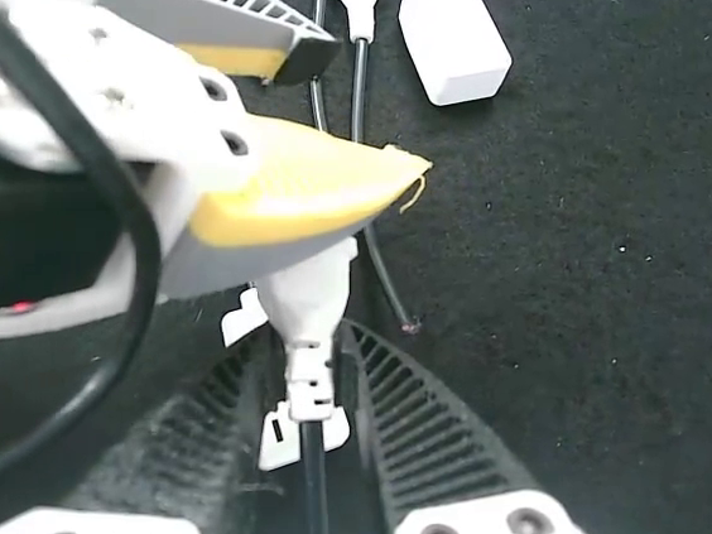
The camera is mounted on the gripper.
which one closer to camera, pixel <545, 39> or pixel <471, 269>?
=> Pixel <471, 269>.
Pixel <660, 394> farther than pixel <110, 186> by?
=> 13.9 cm.
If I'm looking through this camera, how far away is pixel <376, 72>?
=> 23.4 cm.
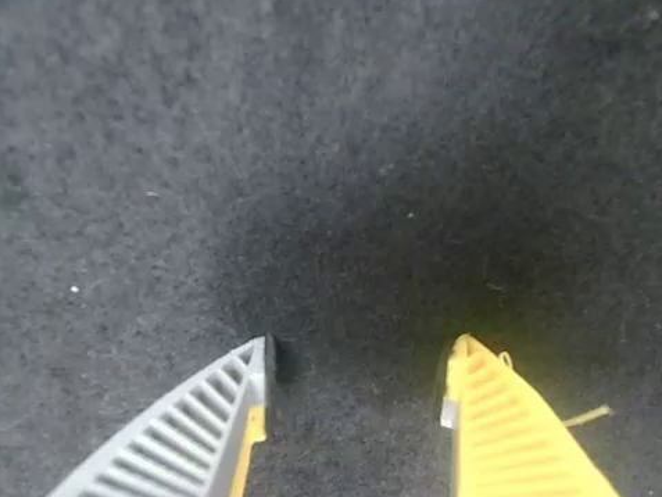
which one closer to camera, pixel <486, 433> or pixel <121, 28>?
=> Pixel <486, 433>.
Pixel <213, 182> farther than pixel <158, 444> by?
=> 3.9 cm.
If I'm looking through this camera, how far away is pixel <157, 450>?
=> 9.7 cm.
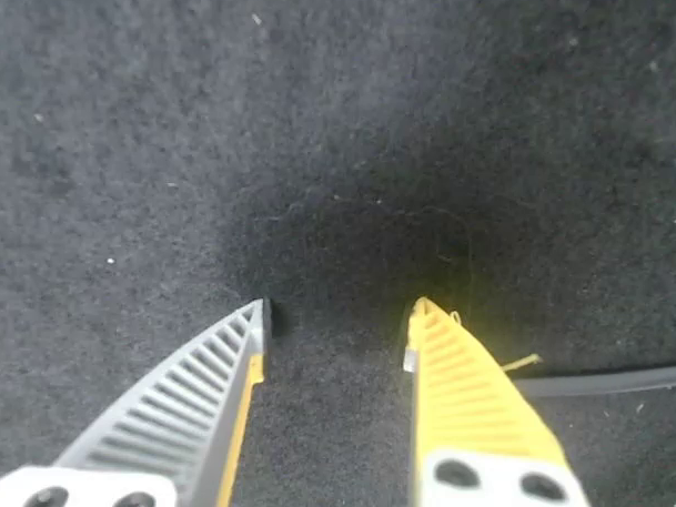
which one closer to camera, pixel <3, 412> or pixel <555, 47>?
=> Pixel <555, 47>.
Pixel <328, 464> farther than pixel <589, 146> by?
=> 5.9 cm.
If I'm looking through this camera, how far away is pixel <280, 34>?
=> 12.0 cm.
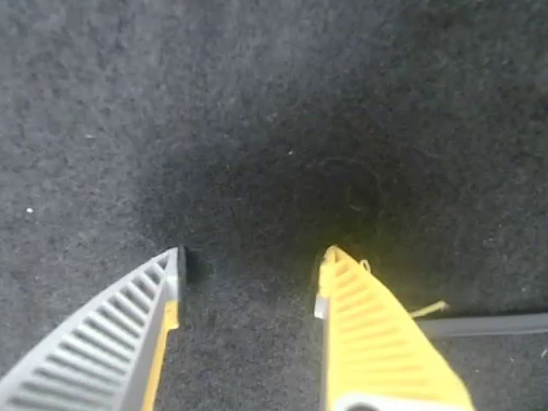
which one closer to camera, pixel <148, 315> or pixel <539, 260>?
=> Pixel <148, 315>.
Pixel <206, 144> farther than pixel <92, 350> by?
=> 4.3 cm.
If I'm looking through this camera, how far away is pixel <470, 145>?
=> 14.2 cm.
